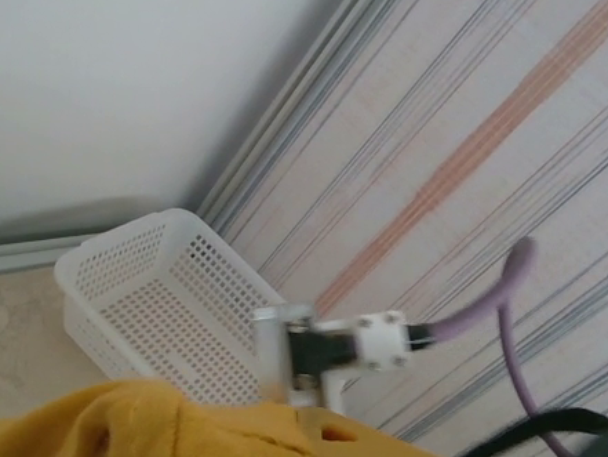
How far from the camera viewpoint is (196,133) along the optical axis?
86.4cm

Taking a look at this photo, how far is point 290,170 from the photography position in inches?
33.48

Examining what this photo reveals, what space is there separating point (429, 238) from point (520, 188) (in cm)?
13.3

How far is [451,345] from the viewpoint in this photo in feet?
2.40

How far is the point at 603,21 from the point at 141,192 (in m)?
0.69

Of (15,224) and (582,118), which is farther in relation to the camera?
(15,224)

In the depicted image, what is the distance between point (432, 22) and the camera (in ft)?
2.30

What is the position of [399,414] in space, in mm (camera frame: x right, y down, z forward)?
(139, 272, 784)

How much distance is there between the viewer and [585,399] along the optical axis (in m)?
0.64

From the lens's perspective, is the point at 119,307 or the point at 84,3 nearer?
the point at 84,3

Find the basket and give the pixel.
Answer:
[161, 304]

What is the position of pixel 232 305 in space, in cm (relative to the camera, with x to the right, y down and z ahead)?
(-10.7, 11.5, 79.7)

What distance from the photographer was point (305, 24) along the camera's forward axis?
80.9cm

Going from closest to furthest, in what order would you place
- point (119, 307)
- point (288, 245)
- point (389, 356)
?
point (389, 356), point (119, 307), point (288, 245)

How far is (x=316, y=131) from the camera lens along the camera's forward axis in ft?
2.68

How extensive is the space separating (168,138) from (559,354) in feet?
2.03

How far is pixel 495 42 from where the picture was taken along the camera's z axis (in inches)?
26.07

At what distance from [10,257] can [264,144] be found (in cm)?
40.3
